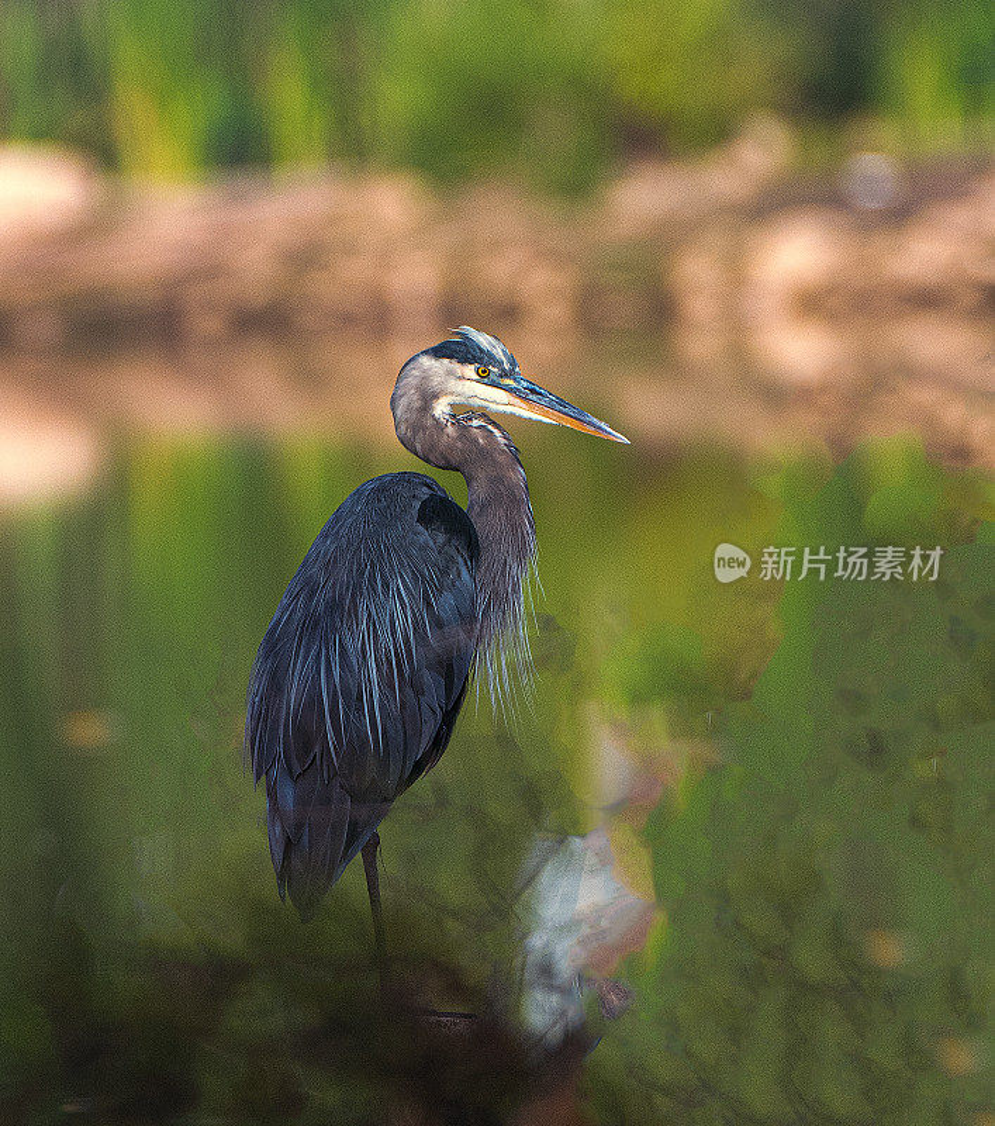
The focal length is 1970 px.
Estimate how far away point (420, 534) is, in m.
1.962
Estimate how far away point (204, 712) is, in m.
1.965
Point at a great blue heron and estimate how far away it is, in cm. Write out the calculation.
Position in the image: (397, 620)
Endpoints: (283, 894), (507, 349)
Size in pixels = sqrt((507 - 283)^2 + (894 - 349)^2) = 589 px
Physical size: about 58.0 cm
Distance from the camera = focal length * physical size / size in pixels = 1970 * 58.0 / 589 = 194.0 cm
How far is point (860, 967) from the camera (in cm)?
149.4
